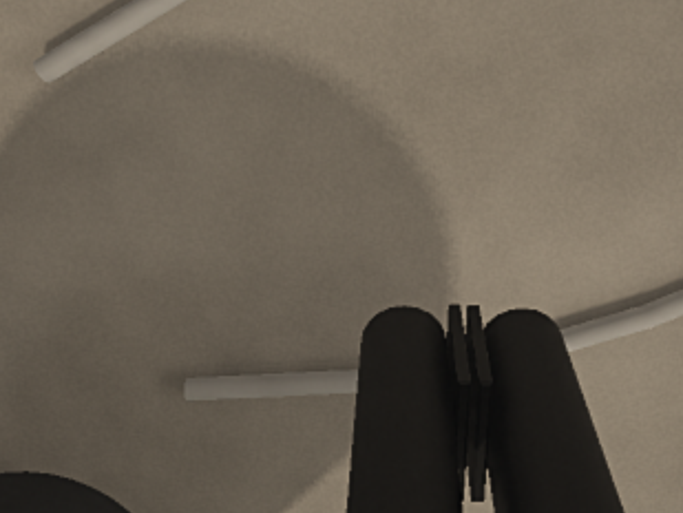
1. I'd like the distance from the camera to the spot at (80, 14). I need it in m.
0.160 m.
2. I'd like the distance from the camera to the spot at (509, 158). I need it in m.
0.163 m.
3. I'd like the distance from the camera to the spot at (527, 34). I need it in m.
0.153 m.
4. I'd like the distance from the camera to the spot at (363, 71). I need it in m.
0.159 m.
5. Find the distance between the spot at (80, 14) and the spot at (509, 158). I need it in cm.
8.5 cm.
